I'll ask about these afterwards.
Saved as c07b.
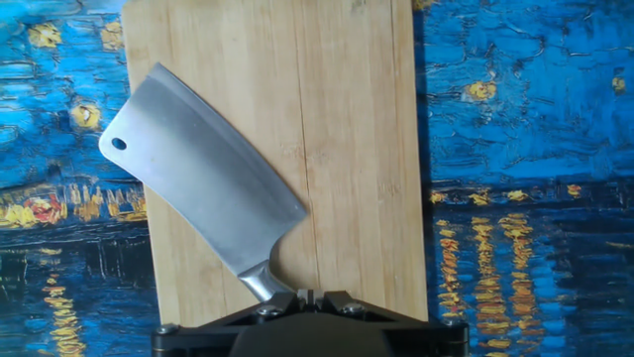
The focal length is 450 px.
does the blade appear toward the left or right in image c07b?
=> Left
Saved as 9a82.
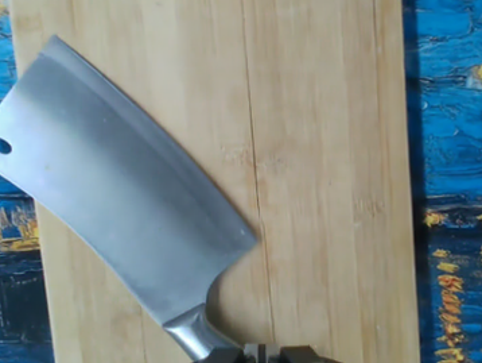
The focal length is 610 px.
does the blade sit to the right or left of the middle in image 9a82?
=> Left
